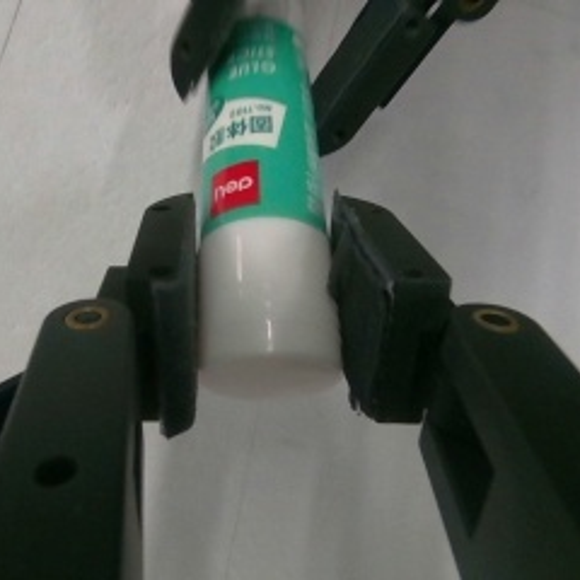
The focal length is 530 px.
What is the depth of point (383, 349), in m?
0.066
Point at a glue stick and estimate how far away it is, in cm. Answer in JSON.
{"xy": [267, 312], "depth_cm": 7.3}
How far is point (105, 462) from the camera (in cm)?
4.7
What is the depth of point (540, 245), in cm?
16.3
